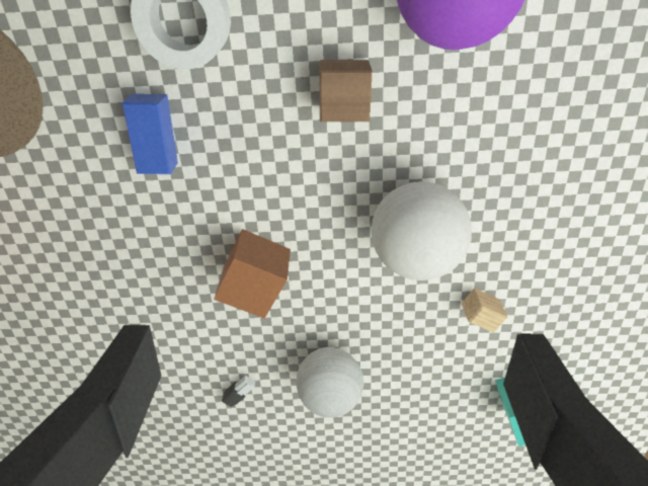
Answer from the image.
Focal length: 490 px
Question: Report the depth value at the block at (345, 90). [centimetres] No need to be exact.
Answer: 28 centimetres

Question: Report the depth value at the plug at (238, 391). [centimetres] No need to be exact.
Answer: 44 centimetres

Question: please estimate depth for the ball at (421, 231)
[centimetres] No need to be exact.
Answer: 30 centimetres

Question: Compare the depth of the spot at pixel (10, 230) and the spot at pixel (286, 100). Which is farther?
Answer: the spot at pixel (10, 230)

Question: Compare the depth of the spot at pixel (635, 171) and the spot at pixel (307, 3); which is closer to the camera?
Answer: the spot at pixel (307, 3)

